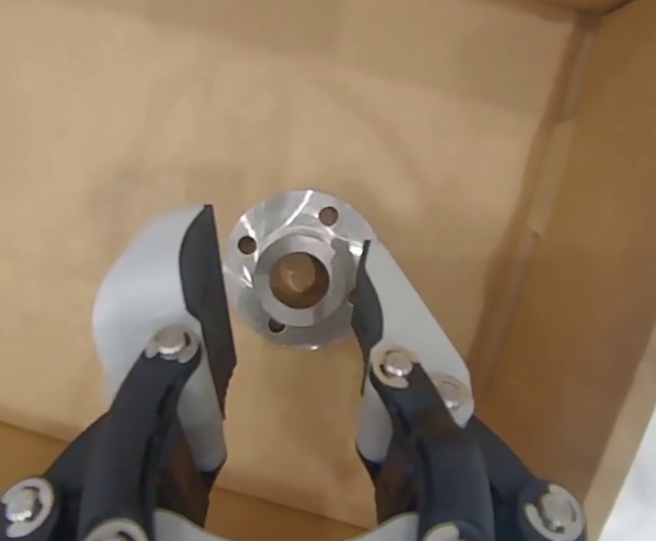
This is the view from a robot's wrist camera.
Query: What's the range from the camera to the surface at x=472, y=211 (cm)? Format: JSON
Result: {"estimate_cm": 17.2}
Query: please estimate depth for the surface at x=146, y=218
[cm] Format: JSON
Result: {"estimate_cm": 16.8}
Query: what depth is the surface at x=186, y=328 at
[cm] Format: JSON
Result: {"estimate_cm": 9.5}
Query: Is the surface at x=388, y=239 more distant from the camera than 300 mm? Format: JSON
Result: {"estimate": false}
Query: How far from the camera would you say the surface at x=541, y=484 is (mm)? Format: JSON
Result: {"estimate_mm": 80}
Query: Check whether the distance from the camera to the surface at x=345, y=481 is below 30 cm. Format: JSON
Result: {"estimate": true}
